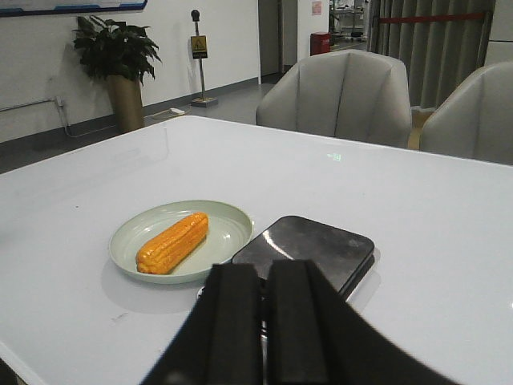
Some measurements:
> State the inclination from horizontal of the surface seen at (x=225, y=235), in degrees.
approx. 4°
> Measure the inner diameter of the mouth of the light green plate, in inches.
approx. 7.6 inches
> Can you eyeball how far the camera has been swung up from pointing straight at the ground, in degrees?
approx. 64°
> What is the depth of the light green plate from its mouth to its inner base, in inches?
approx. 0.9 inches
